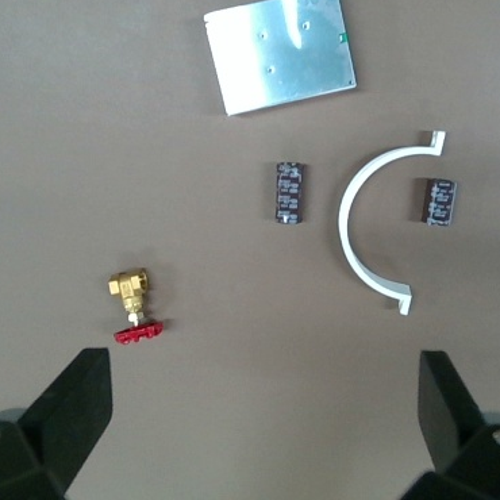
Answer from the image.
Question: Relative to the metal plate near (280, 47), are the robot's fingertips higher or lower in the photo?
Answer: lower

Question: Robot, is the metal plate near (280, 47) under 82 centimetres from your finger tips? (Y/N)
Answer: Y

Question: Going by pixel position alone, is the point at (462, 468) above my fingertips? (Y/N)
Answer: N

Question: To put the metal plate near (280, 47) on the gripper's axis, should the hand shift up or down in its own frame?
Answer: up

